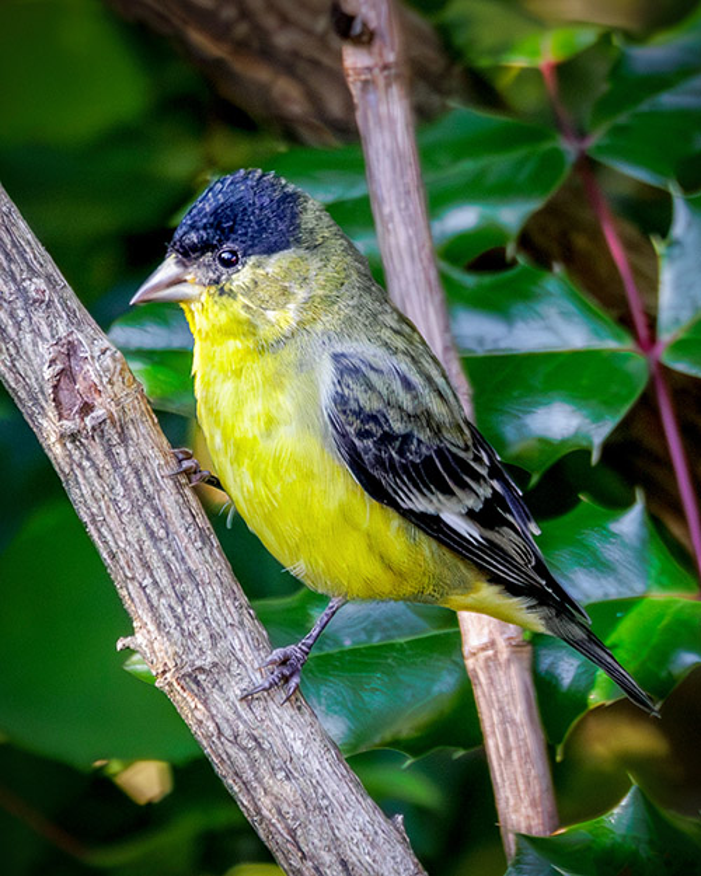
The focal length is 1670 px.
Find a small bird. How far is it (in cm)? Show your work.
Position in the image: (346, 426)
Edge pixels: (191, 208), (654, 712)
Size in pixels = √((654 − 191)² + (712 − 208)²) = 684 px
Actual size ≈ 10.8 cm
Distance = focal length × actual size ÷ size in pixels = 1670 × 10.8 ÷ 684 = 26.4 cm
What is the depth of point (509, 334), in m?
0.284
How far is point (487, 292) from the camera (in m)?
0.288
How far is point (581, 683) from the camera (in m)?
0.274
